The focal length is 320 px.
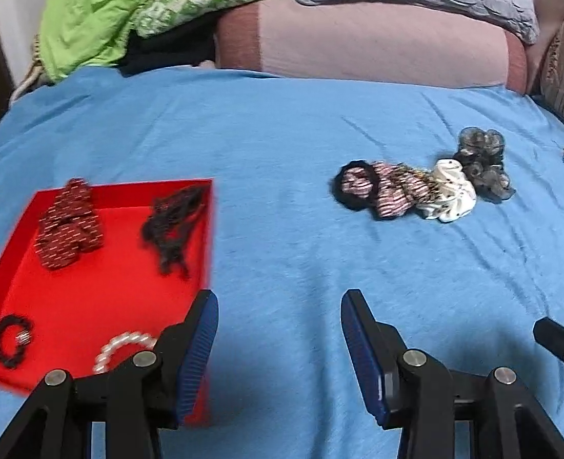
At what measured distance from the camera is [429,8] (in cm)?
54.0

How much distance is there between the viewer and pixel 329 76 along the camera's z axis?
62.2 cm

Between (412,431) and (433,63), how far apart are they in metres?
0.747

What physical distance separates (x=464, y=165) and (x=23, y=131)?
0.757 meters

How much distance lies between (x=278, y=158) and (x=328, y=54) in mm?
352

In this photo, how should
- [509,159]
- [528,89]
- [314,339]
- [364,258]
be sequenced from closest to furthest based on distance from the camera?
[314,339] < [364,258] < [509,159] < [528,89]

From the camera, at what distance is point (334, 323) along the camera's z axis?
24.2 centimetres

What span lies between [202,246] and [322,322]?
12.6 cm

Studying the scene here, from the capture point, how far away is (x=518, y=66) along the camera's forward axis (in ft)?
1.867

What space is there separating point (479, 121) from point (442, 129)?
10.9 cm

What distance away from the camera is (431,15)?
21.25 inches

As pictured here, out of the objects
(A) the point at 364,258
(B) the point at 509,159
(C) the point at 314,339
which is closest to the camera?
(C) the point at 314,339

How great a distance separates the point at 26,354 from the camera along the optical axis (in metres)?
0.198

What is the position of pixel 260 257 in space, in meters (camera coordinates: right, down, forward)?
(-0.020, 0.026, 0.292)

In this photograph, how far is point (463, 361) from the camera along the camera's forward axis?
0.705ft

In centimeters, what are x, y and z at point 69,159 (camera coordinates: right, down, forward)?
(-32.2, -10.2, 39.0)

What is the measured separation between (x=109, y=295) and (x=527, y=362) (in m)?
0.387

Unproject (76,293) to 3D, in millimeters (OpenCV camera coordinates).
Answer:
(-195, 63, 249)

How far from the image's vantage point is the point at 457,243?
11.91 inches

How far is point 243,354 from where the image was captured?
0.748 feet

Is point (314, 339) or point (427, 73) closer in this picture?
point (314, 339)

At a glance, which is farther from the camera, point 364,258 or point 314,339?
point 364,258
